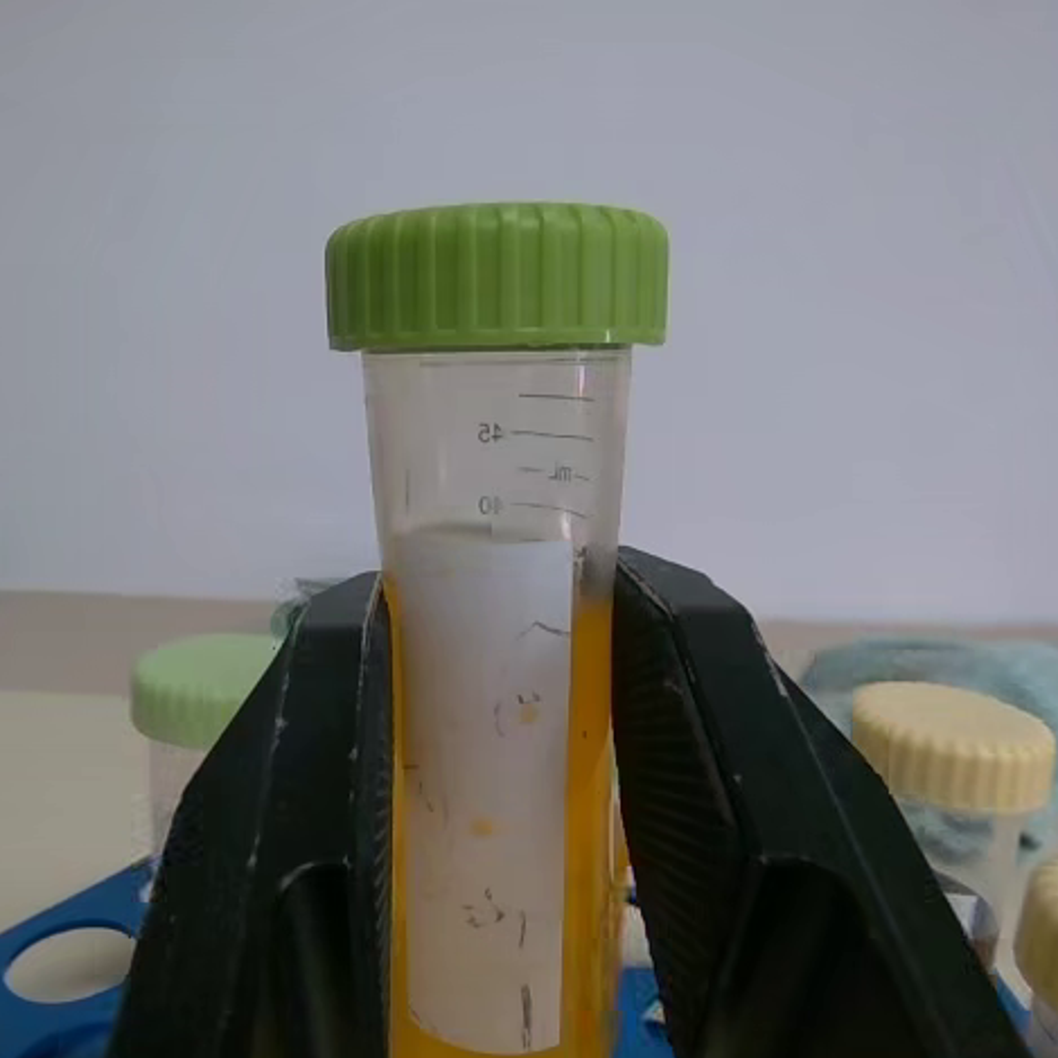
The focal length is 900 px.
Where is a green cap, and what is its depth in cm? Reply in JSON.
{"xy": [481, 276], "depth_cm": 7.4}
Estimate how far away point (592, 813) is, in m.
0.094
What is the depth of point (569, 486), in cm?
8.3
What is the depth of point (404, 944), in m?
0.097
